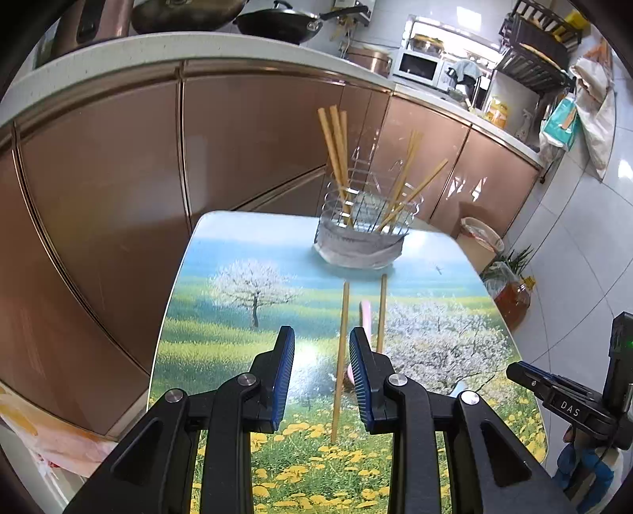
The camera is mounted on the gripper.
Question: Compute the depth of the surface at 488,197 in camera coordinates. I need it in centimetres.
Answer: Roughly 102.7 cm.

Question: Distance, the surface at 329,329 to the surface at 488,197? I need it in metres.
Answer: Roughly 1.221 m in a straight line.

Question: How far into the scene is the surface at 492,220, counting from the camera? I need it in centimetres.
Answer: The surface at 492,220 sits about 108.1 cm away.

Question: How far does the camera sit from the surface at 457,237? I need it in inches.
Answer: It's 44.9 in away.

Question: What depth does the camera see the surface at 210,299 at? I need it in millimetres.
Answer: 301 mm or so.

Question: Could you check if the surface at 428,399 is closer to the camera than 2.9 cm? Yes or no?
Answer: No

